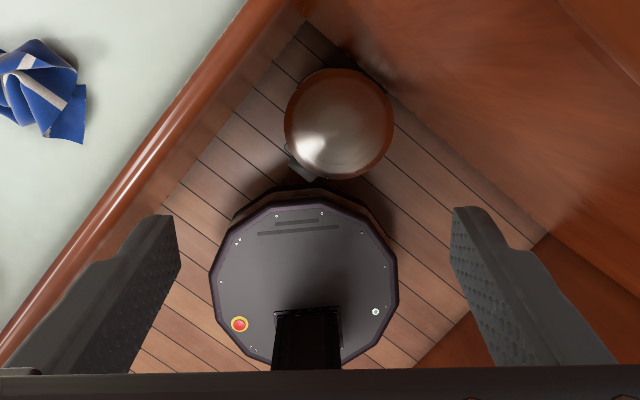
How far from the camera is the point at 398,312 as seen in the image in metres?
1.645

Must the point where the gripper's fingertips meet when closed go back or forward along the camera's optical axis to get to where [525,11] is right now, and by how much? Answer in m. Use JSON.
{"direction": "forward", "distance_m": 0.047}

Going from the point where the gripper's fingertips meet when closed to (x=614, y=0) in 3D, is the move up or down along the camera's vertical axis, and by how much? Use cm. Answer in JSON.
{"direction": "up", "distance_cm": 5.7}

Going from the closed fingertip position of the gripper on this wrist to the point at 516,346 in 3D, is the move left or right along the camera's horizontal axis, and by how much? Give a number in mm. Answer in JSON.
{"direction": "right", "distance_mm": 44}

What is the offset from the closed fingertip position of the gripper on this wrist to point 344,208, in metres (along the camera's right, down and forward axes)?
(0.066, 0.010, 1.119)

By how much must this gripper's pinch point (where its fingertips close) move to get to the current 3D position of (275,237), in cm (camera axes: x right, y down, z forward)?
(-11.4, 8.5, 112.8)

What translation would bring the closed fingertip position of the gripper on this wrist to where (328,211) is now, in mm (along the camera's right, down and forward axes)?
(24, 17, 1111)

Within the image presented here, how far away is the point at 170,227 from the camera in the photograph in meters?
0.156

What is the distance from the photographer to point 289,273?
1.319 m

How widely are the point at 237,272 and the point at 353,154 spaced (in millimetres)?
464

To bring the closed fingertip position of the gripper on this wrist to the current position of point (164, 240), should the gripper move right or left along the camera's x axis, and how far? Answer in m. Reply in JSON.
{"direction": "left", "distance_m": 0.045}

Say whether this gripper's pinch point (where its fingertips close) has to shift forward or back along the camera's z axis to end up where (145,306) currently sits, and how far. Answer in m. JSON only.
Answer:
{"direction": "back", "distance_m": 0.029}

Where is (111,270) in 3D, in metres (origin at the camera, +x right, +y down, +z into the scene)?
(-0.054, 0.018, 0.127)

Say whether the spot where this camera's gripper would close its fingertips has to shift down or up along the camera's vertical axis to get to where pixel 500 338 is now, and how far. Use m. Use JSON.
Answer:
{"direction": "down", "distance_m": 0.020}

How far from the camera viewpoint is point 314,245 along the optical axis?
4.261ft

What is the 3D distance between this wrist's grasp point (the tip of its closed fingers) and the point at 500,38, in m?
0.174

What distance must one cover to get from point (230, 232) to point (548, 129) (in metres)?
1.018

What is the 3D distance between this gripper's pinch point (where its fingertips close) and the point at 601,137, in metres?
0.210

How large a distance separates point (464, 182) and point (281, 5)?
1.138 metres

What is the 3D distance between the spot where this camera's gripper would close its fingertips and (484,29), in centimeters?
17.9
